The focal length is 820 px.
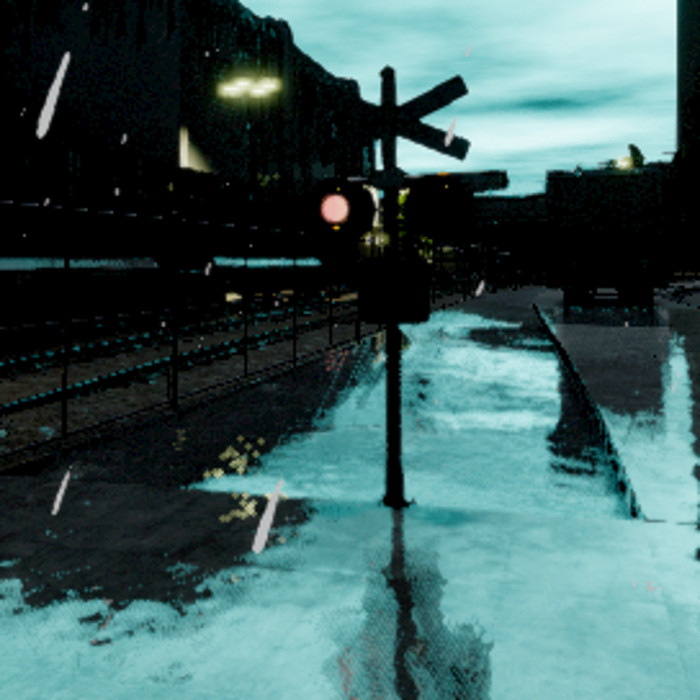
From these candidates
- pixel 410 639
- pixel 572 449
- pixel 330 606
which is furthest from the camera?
pixel 572 449

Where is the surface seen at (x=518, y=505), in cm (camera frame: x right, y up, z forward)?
(136, -119, 709)

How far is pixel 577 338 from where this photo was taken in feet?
55.0

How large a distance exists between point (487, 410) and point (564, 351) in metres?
3.79

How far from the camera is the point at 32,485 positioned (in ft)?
20.0

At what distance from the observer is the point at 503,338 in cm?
2206

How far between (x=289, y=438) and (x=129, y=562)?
4.04 meters

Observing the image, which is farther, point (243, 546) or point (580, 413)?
point (580, 413)

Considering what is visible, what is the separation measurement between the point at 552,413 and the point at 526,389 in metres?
1.82

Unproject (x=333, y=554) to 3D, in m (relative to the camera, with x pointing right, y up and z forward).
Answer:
(-0.10, -1.04, 4.69)

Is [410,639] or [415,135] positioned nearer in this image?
[410,639]

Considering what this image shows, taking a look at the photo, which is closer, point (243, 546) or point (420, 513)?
point (243, 546)

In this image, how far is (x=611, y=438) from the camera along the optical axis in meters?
7.57

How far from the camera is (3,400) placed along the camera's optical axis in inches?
374

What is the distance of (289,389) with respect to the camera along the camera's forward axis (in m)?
11.4

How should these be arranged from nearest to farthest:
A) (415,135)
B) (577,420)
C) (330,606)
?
(330,606) < (415,135) < (577,420)

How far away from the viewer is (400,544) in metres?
4.85

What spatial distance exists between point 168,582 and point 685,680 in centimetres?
232

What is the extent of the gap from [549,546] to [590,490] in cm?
306

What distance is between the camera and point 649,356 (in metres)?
13.6

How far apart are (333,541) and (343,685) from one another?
1.58 metres

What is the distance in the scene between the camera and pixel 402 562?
180 inches

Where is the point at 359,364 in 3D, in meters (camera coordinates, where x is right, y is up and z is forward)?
(0.14, -0.14, 14.19)
